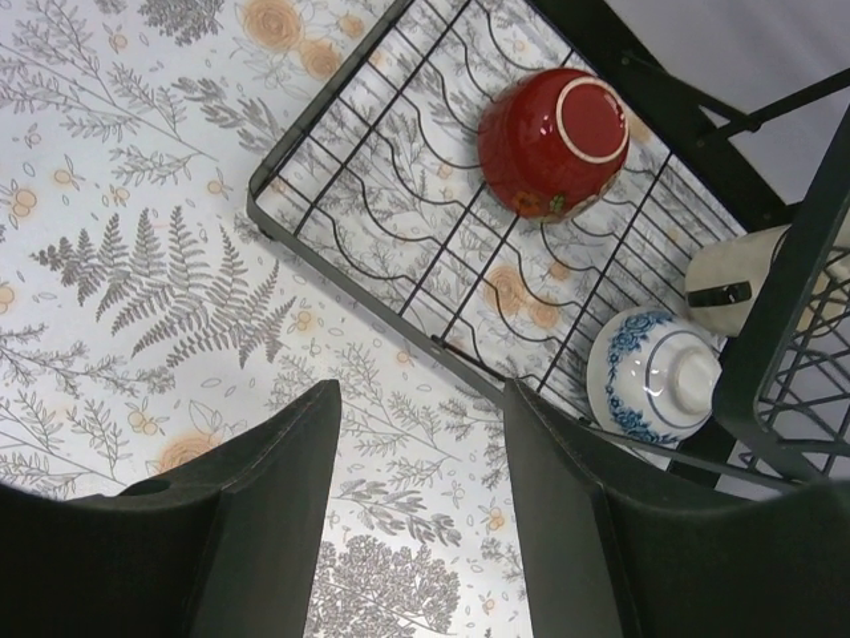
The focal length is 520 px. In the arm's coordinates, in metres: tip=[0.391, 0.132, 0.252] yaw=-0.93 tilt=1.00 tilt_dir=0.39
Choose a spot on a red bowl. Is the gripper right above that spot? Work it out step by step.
Red bowl: at (553, 136)
Going straight down, the gripper lands at: (308, 376)
Error right in the picture ≈ 0.147 m
Error up in the picture ≈ 0.161 m
Picture right, in the arm's axes = (cos(yaw), sin(yaw)) = (cos(-0.93), sin(-0.93)) = (0.598, -0.802)
Picture up, in the arm's axes = (-sin(yaw), cos(yaw)) = (0.802, 0.598)
Move = error right × picture right + error up × picture up = 0.147 × (0.598, -0.802) + 0.161 × (0.802, 0.598) = (0.217, -0.022) m
New position = tip + move = (0.391, 0.132) + (0.217, -0.022) = (0.608, 0.110) m
Length of the move = √(0.217² + (-0.022)²) = 0.218 m
Lined up (within 0.02 m)? 0.218 ≥ 0.02, so no
